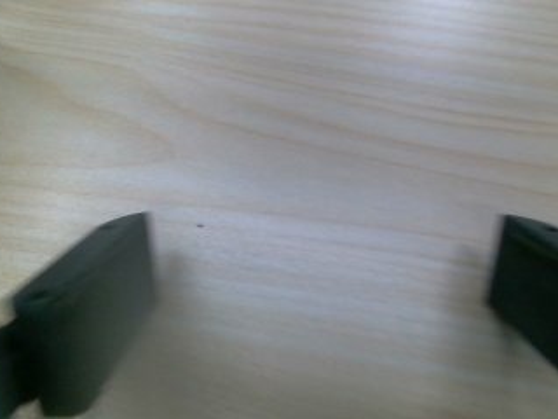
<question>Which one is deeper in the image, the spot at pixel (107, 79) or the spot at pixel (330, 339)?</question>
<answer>the spot at pixel (107, 79)</answer>
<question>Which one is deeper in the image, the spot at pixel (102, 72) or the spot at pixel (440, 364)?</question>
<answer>the spot at pixel (102, 72)</answer>
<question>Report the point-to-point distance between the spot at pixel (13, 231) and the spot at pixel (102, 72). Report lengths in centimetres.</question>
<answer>about 5.9 cm</answer>
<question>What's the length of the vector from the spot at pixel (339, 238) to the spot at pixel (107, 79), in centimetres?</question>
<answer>about 9.4 cm</answer>
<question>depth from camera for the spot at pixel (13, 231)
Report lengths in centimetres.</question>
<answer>about 10.9 cm</answer>
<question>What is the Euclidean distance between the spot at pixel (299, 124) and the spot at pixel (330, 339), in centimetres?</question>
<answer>about 6.6 cm</answer>
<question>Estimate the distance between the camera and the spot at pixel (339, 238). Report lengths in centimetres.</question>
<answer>about 10.8 cm</answer>
